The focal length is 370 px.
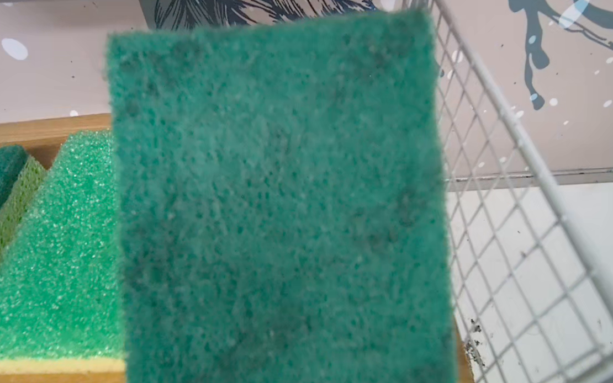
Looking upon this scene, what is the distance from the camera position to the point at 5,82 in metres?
0.445

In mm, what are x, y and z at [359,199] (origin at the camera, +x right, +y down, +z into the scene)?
(10, 2, 71)

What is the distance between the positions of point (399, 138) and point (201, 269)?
44 mm

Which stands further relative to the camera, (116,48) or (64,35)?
(64,35)

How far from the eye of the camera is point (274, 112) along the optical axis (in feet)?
0.236

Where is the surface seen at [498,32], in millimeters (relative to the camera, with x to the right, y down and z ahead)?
(210, -160, 433)

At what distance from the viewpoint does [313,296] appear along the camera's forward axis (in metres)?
0.069

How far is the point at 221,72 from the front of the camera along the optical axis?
7.2cm

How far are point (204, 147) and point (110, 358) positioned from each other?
0.330 feet

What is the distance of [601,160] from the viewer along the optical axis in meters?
0.548

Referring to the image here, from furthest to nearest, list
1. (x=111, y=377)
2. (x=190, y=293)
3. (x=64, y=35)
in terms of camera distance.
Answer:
(x=64, y=35) > (x=111, y=377) > (x=190, y=293)

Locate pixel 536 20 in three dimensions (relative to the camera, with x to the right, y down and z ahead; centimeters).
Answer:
(24.5, -16.8, 42.4)

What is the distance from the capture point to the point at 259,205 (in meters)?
0.070

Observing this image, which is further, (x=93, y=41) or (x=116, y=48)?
(x=93, y=41)

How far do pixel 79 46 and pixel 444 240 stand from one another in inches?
18.74

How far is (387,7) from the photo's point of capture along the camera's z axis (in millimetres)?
414

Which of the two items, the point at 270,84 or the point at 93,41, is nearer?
the point at 270,84

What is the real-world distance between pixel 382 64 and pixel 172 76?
3.9cm

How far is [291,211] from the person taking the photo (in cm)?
7.1

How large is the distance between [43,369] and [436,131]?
158mm

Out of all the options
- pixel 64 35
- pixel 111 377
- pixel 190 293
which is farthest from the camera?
pixel 64 35

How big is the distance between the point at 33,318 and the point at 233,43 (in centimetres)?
12.6

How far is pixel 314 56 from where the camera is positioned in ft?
0.239
